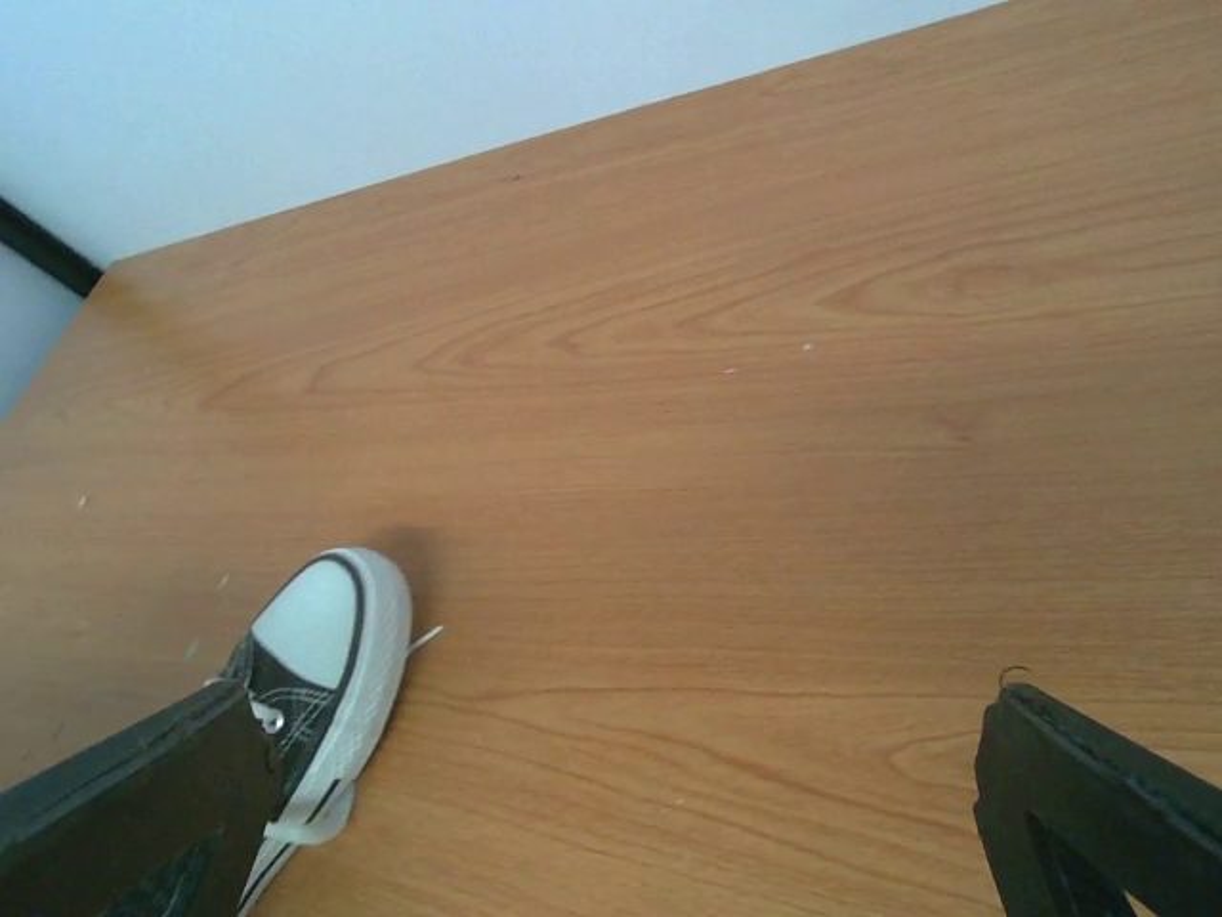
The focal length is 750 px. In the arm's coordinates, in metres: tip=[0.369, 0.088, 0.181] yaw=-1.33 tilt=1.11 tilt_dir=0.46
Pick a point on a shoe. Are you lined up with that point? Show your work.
Shoe: at (319, 660)
Going straight down, the gripper lands at: (852, 875)
Error right in the picture ≈ -0.194 m
Error up in the picture ≈ 0.078 m
Picture right, in the arm's axes = (cos(yaw), sin(yaw)) = (cos(-1.33), sin(-1.33)) = (0.238, -0.971)
Picture up, in the arm's axes = (-sin(yaw), cos(yaw)) = (0.971, 0.238)
Move = error right · picture right + error up · picture up = -0.194 · (0.238, -0.971) + 0.078 · (0.971, 0.238) = (0.030, 0.207) m
Target = tip + move = (0.369, 0.088) + (0.030, 0.207) = (0.399, 0.295) m
Length of the move = √(0.030² + 0.207²) = 0.209 m
Lined up (within 0.02 m)? 0.209 ≥ 0.02, so no
